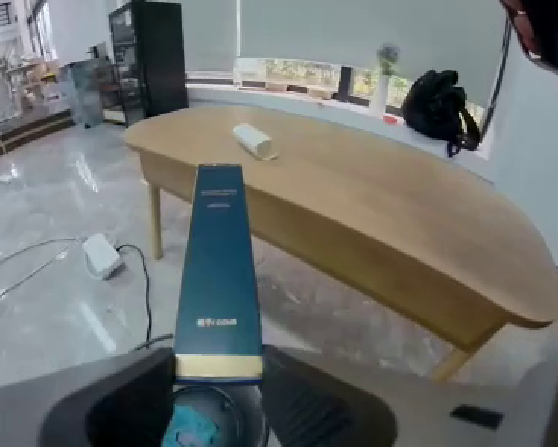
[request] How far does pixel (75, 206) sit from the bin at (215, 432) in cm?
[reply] roughly 116.2 cm
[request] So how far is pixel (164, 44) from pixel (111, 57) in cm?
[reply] roughly 152.5 cm
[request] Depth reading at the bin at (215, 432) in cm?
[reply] roughly 35.4 cm
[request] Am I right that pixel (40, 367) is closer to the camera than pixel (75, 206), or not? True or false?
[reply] true
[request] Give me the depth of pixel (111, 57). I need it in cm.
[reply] roughly 187.1 cm
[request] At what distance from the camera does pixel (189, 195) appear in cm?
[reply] roughly 43.8 cm
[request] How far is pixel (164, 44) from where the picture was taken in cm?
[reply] roughly 118.6 cm
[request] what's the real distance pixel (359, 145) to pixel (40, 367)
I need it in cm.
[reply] roughly 97.2 cm
